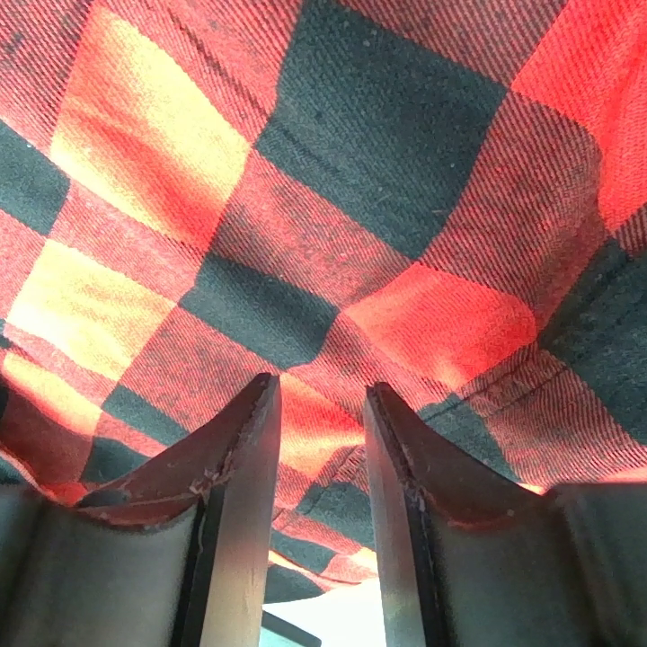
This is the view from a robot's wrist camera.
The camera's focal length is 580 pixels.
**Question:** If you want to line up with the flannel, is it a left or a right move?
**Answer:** Right

